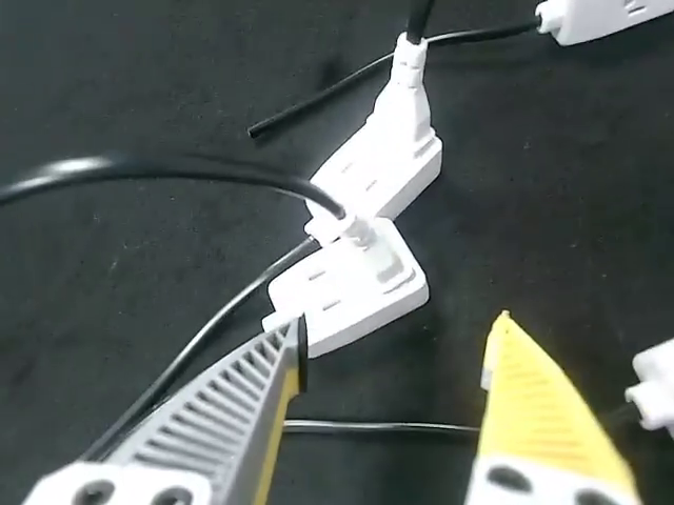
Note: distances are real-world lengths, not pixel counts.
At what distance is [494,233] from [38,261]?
18.8 centimetres

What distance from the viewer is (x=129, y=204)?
0.21 m

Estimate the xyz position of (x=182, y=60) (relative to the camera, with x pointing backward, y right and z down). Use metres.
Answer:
(-0.236, -0.070, -0.091)

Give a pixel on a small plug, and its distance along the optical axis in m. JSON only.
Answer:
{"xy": [354, 226], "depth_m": 0.124}

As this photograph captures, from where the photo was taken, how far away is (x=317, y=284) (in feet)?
0.50

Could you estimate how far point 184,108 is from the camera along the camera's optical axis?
22.4 centimetres

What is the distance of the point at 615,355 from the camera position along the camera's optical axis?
15.0 centimetres

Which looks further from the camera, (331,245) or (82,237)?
(82,237)

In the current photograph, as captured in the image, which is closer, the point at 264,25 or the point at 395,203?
the point at 395,203

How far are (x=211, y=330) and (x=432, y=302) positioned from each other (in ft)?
0.27

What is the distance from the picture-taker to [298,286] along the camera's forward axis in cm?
15.4

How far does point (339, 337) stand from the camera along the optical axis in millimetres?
150

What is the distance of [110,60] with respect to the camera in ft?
0.81

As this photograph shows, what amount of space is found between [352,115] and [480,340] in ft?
0.35

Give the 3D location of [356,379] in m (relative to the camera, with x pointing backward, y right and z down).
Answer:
(-0.162, 0.010, 0.045)

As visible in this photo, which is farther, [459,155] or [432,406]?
[459,155]

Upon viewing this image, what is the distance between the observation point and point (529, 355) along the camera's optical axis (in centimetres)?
10.6

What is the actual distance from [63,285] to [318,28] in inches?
6.32
